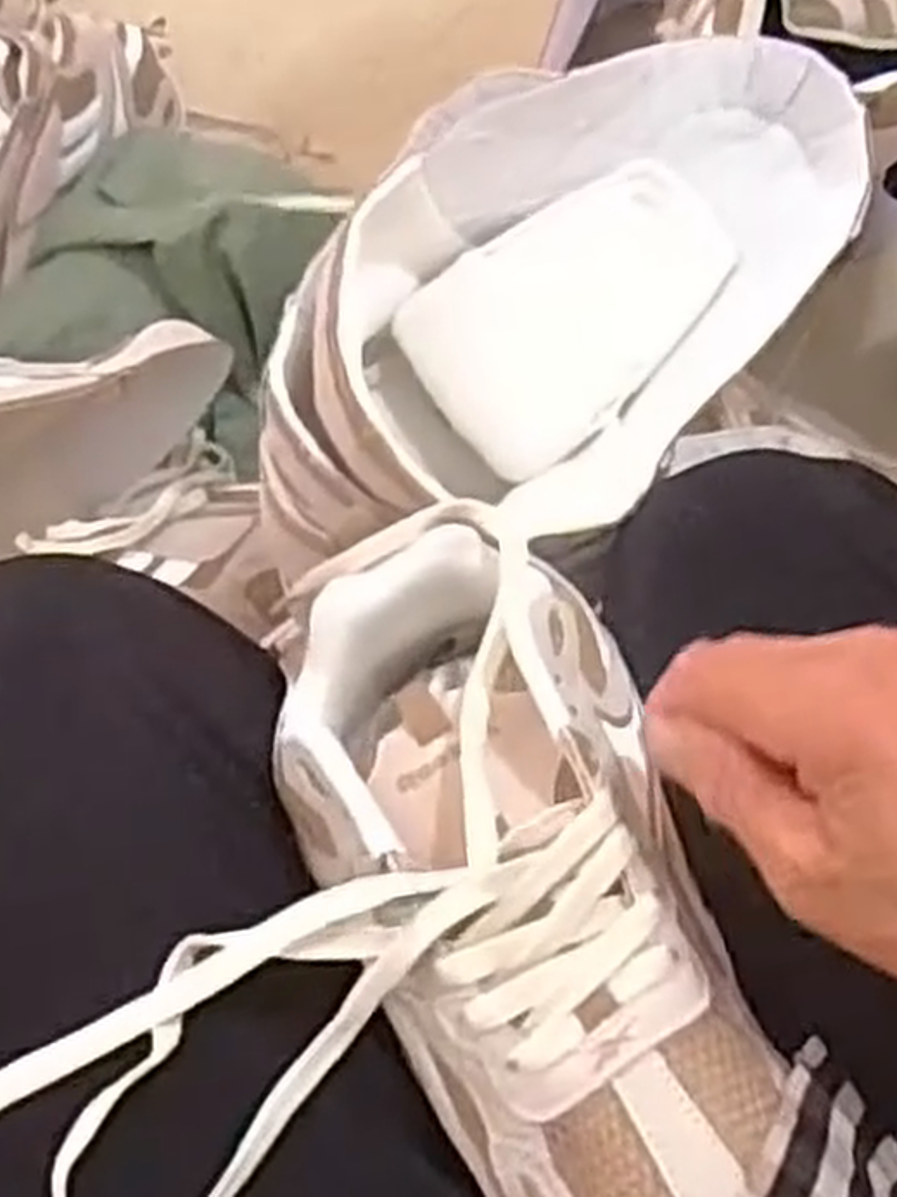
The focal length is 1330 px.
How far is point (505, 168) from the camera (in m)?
0.470
